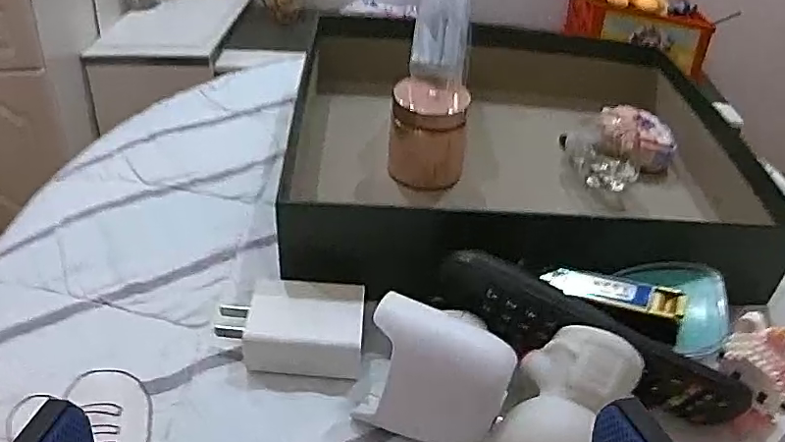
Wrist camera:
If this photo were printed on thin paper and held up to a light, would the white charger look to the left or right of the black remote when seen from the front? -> left
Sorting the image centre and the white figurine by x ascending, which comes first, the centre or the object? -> the centre
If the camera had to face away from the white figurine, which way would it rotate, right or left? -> left
